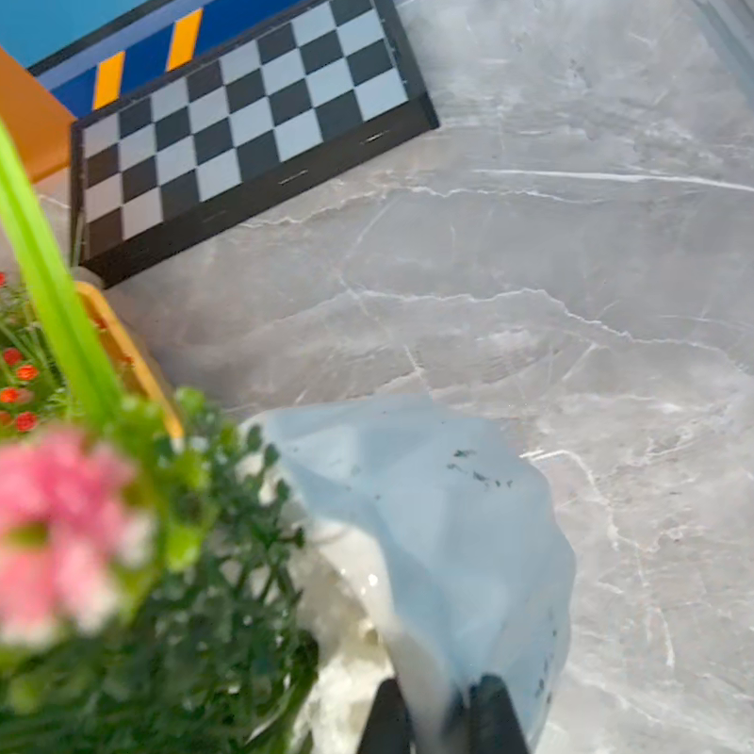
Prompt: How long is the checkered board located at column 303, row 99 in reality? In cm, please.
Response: 31.2 centimeters

